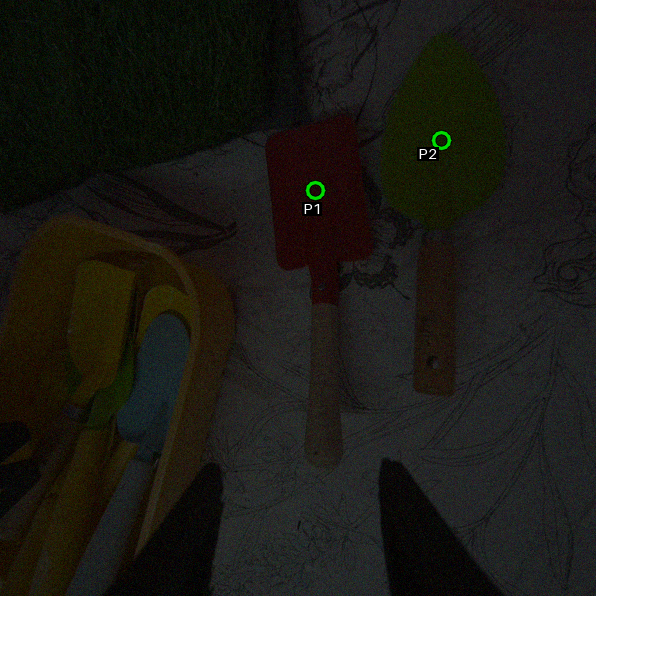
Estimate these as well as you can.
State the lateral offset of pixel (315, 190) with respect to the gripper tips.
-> 0.8 cm to the right
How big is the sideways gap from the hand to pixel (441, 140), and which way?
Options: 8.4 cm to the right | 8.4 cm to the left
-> 8.4 cm to the right
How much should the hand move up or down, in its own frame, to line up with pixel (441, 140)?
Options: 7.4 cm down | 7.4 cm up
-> 7.4 cm up
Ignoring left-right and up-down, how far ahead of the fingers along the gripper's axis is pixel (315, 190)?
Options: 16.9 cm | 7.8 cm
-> 16.9 cm
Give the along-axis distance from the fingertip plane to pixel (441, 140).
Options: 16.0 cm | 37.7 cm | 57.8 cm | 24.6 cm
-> 16.0 cm
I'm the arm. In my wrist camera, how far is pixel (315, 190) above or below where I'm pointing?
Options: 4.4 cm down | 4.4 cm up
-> 4.4 cm up
